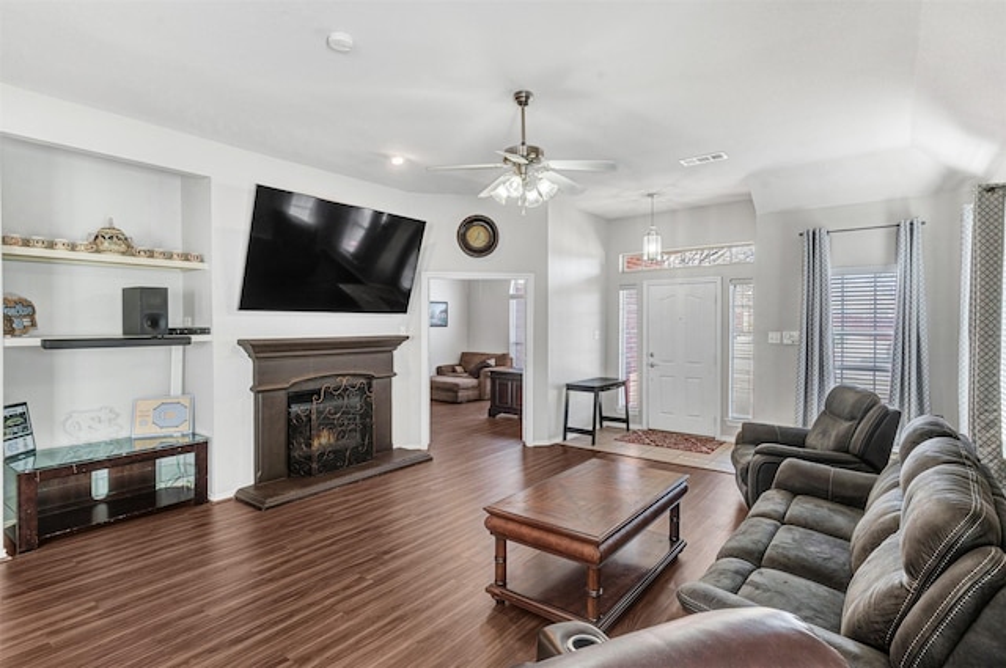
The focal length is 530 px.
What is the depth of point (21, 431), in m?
3.520
